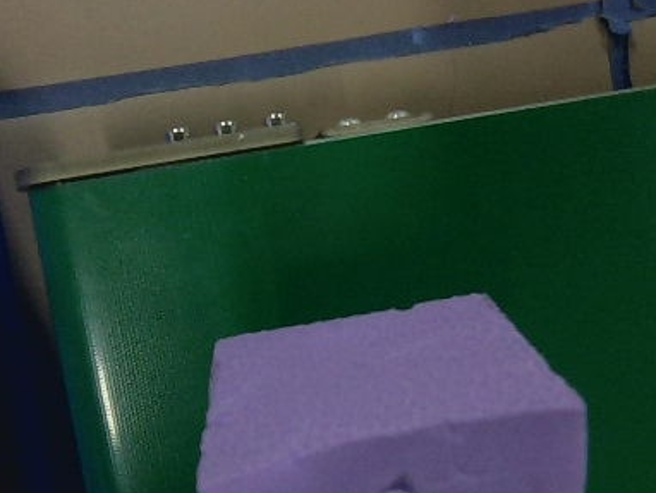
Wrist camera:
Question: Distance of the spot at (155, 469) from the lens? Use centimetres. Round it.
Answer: I'd say 21 cm.

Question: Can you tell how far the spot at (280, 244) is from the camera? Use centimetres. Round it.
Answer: Estimated at 21 cm.

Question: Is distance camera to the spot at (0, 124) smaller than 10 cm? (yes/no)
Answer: no

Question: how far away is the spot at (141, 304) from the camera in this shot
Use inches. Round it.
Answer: Estimated at 8 in.

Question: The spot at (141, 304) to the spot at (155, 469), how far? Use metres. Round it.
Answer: The distance is about 0.04 m.

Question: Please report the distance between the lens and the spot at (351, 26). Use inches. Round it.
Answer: The camera is 11 in from the spot at (351, 26).

